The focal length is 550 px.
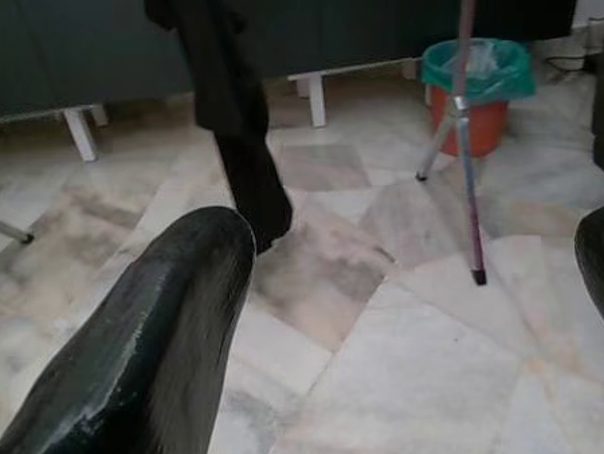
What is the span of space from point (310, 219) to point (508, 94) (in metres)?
0.543

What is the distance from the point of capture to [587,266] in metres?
0.097

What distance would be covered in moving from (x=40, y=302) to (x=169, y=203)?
1.267ft

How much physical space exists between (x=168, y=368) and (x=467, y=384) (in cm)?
91.9

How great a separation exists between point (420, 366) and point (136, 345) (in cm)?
93.1

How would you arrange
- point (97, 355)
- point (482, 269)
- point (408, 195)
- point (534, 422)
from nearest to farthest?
1. point (97, 355)
2. point (534, 422)
3. point (482, 269)
4. point (408, 195)

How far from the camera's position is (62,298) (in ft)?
3.837

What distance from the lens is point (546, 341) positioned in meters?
0.939

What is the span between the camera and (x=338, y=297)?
1.080 metres

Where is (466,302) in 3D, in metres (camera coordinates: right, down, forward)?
(0.319, 0.146, 1.030)

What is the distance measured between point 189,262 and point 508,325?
1.001 metres

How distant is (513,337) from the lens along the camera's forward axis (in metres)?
0.955

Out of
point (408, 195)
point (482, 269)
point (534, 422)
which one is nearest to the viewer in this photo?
point (534, 422)

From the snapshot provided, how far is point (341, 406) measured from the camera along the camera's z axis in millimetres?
896

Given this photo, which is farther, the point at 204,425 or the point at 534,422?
the point at 534,422

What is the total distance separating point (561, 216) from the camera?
3.886 ft

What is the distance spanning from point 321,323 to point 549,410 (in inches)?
16.75

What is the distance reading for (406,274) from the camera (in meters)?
1.106

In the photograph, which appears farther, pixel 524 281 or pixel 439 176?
pixel 439 176

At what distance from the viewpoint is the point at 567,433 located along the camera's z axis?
81.1 centimetres

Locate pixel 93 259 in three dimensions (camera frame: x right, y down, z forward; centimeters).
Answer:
(-47.8, 7.5, 125.9)

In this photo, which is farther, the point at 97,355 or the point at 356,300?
the point at 356,300

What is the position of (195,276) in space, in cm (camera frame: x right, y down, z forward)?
(-1.4, 0.7, 7.4)
